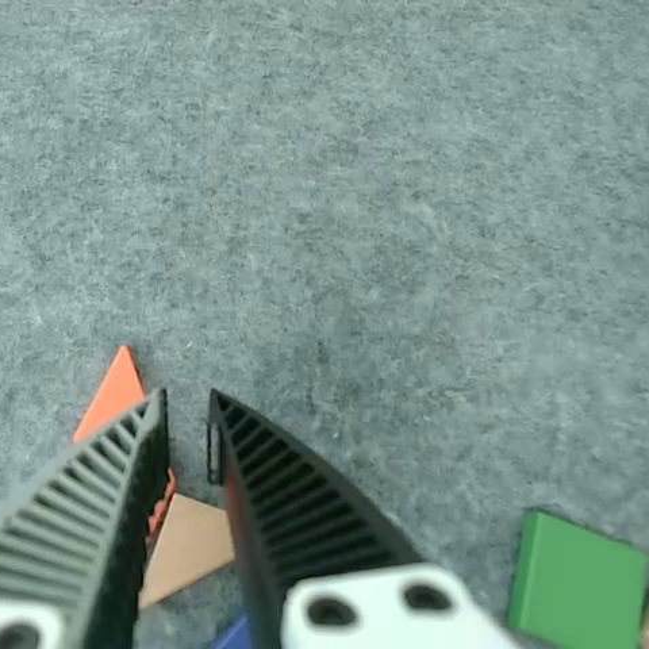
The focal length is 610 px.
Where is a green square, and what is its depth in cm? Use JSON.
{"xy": [576, 587], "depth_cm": 18.4}
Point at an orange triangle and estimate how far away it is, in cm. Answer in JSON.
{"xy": [118, 391], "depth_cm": 19.0}
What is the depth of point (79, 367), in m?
0.20
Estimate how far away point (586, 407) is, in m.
0.21
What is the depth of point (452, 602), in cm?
7.4
